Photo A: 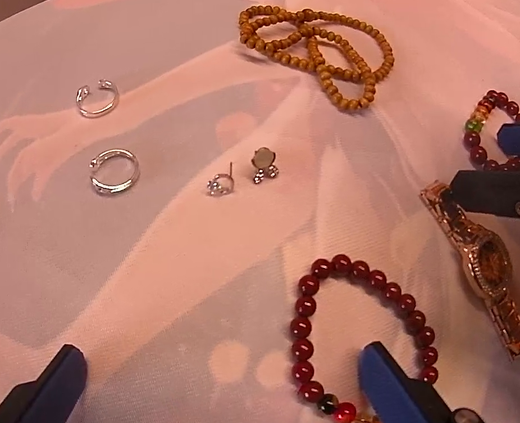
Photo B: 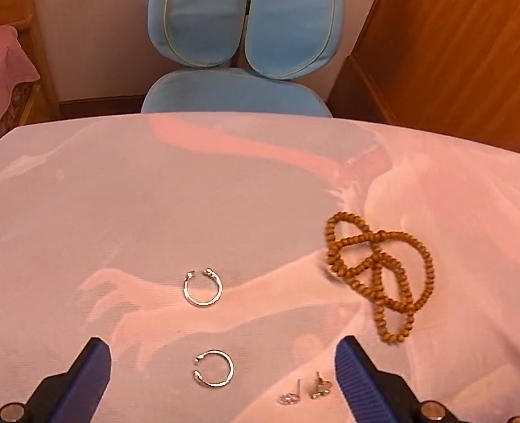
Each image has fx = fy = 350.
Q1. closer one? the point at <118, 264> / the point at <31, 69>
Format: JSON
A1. {"answer": "point at <118, 264>"}

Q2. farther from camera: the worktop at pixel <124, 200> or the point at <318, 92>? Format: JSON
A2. {"answer": "point at <318, 92>"}

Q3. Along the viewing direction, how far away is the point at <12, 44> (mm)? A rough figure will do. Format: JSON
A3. {"answer_mm": 623}

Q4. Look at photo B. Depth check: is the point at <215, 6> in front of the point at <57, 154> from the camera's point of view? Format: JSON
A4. {"answer": false}

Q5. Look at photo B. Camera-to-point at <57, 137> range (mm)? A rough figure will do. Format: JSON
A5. {"answer_mm": 223}

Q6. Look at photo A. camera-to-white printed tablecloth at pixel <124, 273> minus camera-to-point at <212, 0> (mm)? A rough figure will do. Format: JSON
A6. {"answer_mm": -75}

